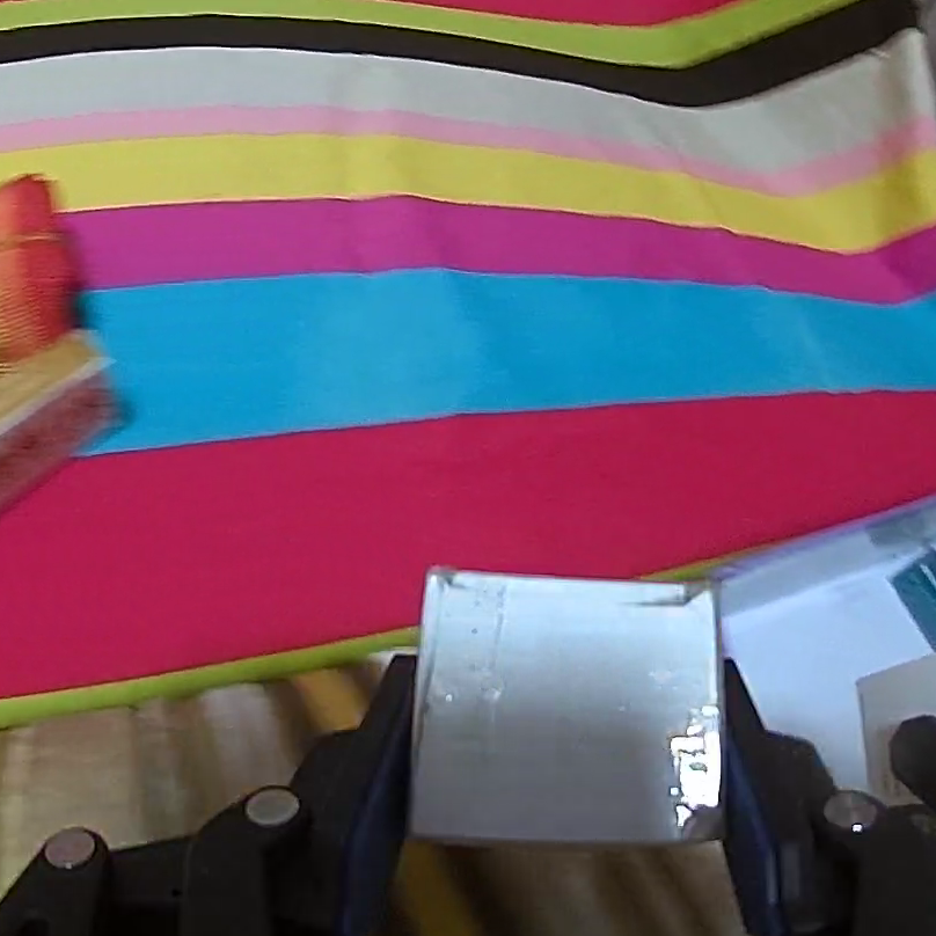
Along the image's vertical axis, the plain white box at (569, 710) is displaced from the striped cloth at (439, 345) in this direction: down.
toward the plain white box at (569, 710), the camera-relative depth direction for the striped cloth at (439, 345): closer
